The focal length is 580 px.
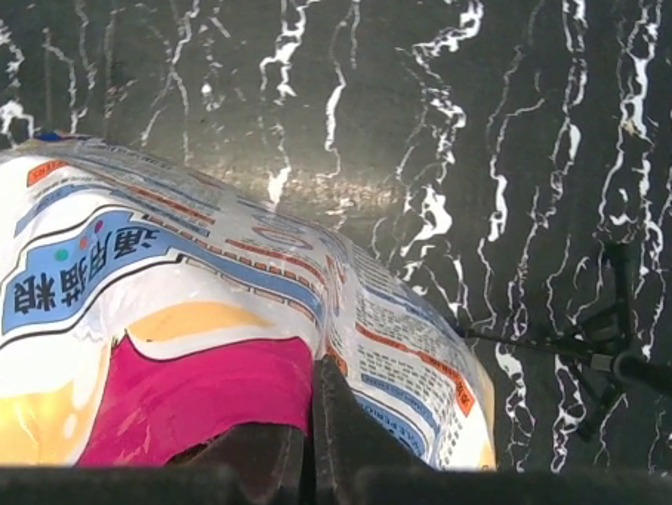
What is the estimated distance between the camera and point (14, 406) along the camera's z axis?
0.132m

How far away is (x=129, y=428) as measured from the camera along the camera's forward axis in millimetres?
120

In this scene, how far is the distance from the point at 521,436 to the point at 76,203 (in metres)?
0.440

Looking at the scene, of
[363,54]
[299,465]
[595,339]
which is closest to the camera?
[299,465]

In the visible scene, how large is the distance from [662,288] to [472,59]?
0.837 feet

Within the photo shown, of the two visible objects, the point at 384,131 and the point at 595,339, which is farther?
the point at 384,131

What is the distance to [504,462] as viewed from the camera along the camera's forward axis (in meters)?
0.490

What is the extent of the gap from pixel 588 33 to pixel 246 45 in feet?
0.888

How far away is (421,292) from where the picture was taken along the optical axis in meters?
0.464

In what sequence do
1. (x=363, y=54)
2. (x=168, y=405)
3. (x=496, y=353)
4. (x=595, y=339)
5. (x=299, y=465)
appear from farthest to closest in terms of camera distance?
1. (x=496, y=353)
2. (x=363, y=54)
3. (x=595, y=339)
4. (x=168, y=405)
5. (x=299, y=465)

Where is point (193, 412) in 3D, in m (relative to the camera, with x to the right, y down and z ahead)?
(-0.029, 0.032, 0.114)

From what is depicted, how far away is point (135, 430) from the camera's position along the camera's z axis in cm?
11.9

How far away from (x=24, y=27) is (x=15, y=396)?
0.353m

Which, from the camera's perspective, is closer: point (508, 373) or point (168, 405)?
point (168, 405)

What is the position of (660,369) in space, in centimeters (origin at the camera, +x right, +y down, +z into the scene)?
(20.2, 7.3, 36.1)

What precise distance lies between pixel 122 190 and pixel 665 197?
1.571 ft

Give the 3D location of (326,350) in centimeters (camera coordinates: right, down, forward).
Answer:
(-0.2, 2.5, 14.6)

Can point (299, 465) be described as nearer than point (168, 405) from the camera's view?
Yes

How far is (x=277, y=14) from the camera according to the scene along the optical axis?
0.430 m

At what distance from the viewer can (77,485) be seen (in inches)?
1.27

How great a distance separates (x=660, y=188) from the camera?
0.499 meters

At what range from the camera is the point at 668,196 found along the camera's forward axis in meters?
0.500

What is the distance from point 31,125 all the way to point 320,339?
13.86 inches
